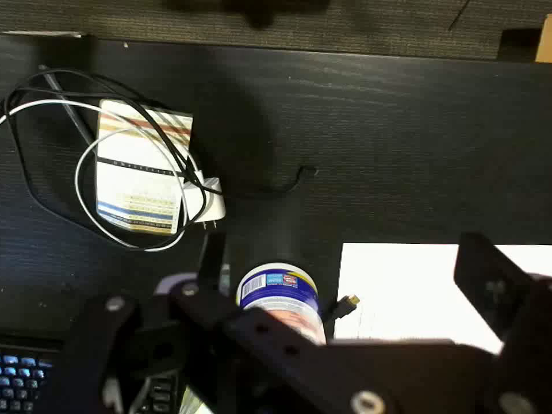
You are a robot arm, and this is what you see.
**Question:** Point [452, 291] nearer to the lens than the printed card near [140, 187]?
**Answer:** No.

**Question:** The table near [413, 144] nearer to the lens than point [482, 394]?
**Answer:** No.

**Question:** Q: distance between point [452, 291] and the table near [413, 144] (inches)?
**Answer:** 8.3 in.

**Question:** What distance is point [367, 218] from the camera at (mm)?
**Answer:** 518 mm.

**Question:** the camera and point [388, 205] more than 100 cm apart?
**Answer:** No.

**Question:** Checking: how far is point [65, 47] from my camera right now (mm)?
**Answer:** 433 mm.

